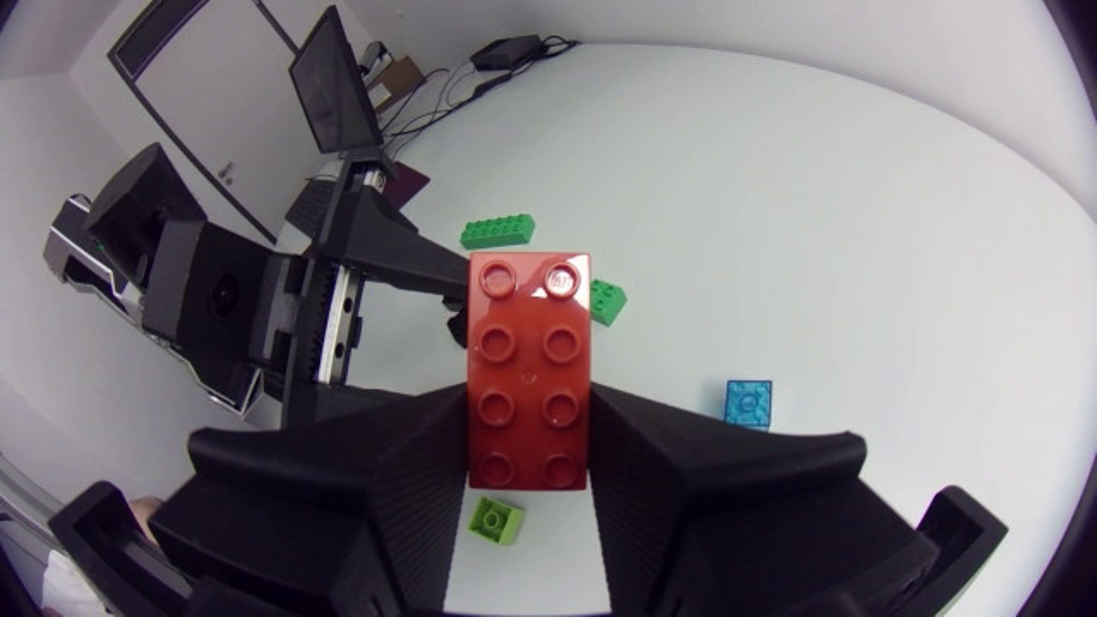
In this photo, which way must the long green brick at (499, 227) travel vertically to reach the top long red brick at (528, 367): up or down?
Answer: down
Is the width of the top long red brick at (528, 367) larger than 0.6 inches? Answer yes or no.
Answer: yes
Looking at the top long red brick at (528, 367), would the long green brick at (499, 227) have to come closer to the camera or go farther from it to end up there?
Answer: closer
